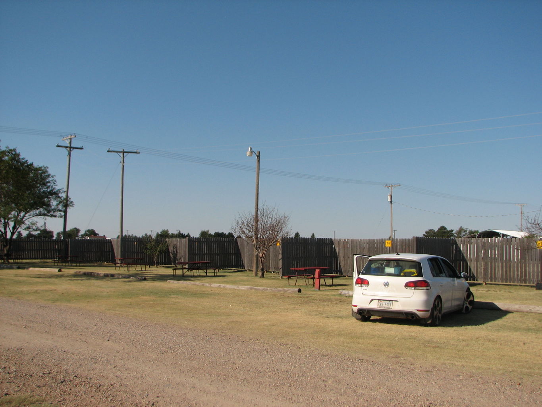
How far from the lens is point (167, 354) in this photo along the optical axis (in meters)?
7.04

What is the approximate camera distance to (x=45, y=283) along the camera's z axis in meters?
19.0

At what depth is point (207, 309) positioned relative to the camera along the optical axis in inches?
493

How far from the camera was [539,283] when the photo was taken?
60.4 feet

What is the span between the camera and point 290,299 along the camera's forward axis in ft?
48.4

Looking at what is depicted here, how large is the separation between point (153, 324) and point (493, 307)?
28.2 feet

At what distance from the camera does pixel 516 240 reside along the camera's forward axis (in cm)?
2038

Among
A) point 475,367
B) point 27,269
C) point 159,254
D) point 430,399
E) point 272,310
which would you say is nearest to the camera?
point 430,399

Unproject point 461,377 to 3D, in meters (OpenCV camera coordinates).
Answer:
(2.42, 2.21, 6.03)

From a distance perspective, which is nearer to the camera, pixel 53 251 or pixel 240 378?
pixel 240 378

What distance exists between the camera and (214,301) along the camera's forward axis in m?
14.3

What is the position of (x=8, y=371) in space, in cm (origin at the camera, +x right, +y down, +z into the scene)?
(-334, 213, 602)

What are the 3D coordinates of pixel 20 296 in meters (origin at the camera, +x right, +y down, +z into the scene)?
(-7.71, 2.85, 14.56)

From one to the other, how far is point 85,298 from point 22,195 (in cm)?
1920

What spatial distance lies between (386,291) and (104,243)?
3398 cm

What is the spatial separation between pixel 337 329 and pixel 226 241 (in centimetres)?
2371

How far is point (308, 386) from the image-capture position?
5562 millimetres

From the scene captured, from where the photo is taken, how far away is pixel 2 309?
37.8 feet

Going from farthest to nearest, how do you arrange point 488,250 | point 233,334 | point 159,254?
point 159,254 > point 488,250 > point 233,334

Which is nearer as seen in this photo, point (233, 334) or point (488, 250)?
point (233, 334)

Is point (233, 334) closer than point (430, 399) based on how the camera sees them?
No

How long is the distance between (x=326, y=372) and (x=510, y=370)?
2.55 meters

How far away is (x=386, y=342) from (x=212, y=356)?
3177 mm
